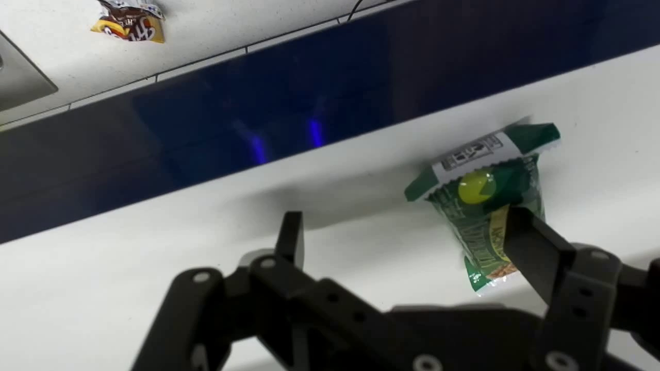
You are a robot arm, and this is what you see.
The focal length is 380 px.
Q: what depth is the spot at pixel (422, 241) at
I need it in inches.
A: 8.1
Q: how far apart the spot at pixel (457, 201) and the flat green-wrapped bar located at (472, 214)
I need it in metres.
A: 0.009
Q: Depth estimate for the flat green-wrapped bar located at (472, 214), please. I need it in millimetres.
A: 152
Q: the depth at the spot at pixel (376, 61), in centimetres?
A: 15.7
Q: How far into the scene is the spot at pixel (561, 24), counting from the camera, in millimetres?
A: 148
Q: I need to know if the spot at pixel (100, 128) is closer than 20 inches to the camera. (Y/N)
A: Y.
